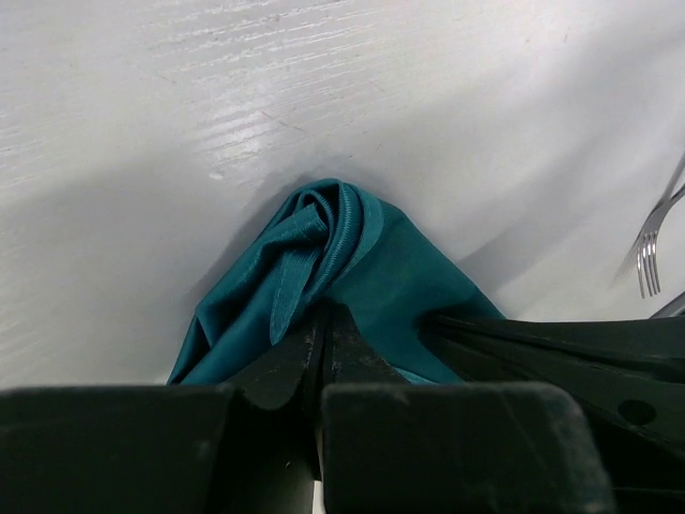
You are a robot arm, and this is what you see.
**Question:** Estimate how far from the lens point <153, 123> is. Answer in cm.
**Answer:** 9.7 centimetres from the camera.

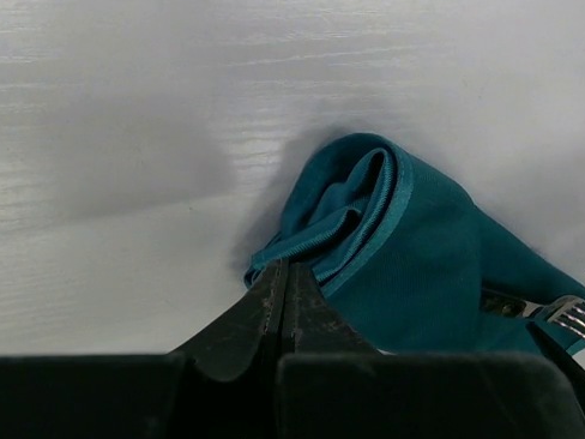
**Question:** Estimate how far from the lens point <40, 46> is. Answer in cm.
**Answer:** 13.4 centimetres from the camera.

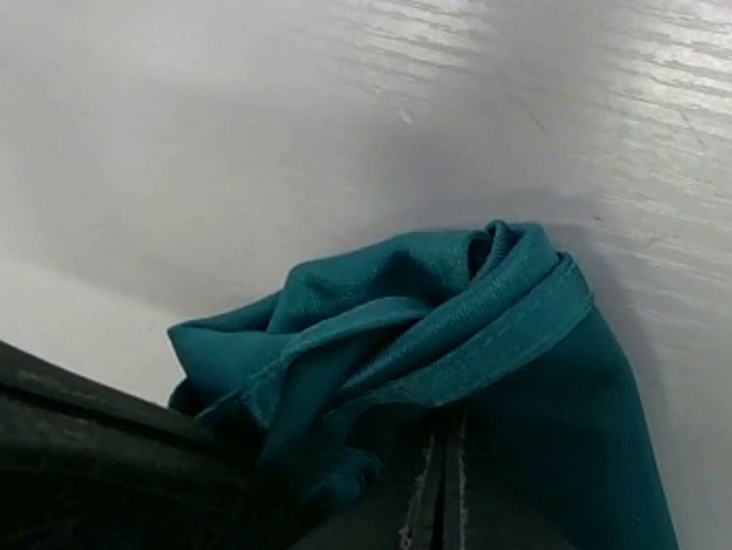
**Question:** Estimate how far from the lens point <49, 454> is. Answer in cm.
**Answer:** 10.3 centimetres from the camera.

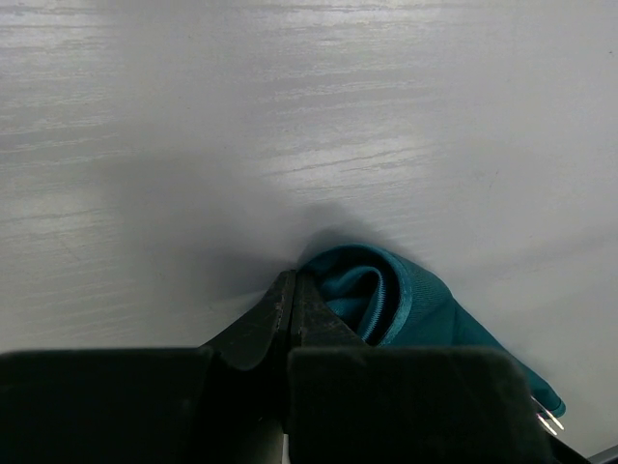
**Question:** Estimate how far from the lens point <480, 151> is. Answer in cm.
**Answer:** 14.9 centimetres from the camera.

